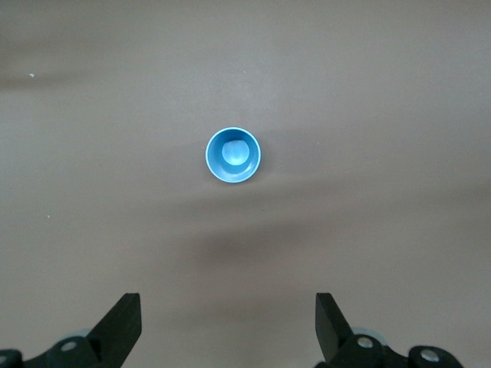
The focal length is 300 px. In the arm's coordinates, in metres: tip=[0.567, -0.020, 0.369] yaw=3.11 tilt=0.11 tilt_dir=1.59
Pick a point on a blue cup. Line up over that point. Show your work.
Blue cup: at (232, 149)
Spot straight below the gripper: (241, 181)
Gap right in the picture ≈ -0.014 m
Gap up in the picture ≈ 0.057 m
Picture right, in the arm's axes = (cos(yaw), sin(yaw)) = (cos(3.11), sin(3.11)) = (-1.000, 0.032)
Picture up, in the arm's axes = (-sin(yaw), cos(yaw)) = (-0.032, -1.000)
Move = gap right × picture right + gap up × picture up = -0.014 × (-1.000, 0.032) + 0.057 × (-0.032, -1.000) = (0.012, -0.057) m
Target = tip + move = (0.567, -0.020) + (0.012, -0.057) = (0.579, -0.077) m
Length of the move = √(0.012² + (-0.057)²) = 0.058 m
Lined up before moving (within 0.02 m)? 0.058 ≥ 0.02, so no
